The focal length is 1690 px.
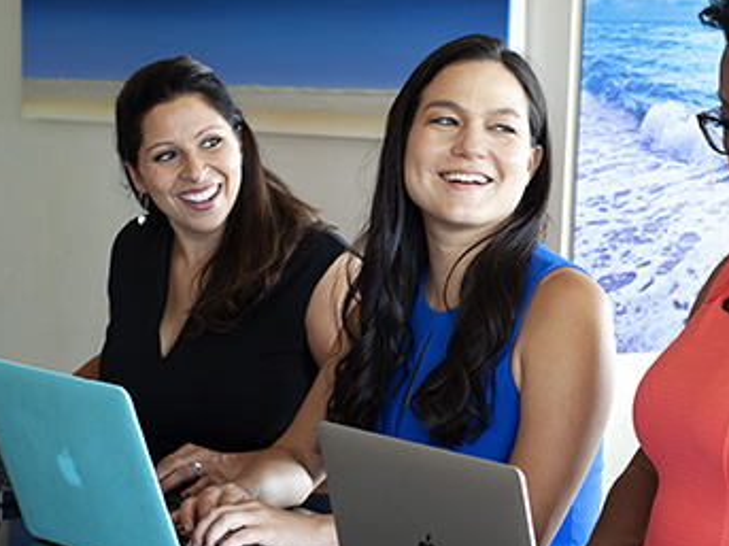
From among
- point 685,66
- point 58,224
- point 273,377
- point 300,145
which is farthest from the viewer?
point 58,224

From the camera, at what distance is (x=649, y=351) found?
135 inches

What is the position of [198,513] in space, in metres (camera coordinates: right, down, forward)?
(-0.20, 0.29, 2.06)

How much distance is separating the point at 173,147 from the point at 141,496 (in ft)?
2.85

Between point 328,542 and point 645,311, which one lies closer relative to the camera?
point 328,542

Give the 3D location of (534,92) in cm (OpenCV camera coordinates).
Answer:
(22, -23, 216)

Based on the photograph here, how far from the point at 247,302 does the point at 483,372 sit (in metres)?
0.59

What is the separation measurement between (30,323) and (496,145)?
324 centimetres

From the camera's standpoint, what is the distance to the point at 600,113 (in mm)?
3325

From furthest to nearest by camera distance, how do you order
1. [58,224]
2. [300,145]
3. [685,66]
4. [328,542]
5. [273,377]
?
1. [58,224]
2. [300,145]
3. [685,66]
4. [273,377]
5. [328,542]

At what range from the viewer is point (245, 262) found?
2584mm

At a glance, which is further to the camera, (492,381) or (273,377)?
(273,377)

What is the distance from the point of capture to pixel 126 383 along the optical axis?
264cm

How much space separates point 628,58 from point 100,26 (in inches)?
70.1

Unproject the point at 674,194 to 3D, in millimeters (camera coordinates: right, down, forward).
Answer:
(633, -160, 3420)

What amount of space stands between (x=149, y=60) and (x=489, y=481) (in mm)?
3086

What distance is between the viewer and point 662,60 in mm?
3367

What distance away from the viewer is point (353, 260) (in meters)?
2.58

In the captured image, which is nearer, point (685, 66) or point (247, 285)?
point (247, 285)

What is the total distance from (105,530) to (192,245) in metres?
0.76

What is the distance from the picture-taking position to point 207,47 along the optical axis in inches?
165

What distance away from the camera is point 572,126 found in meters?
3.34

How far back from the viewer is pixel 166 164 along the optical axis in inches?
104
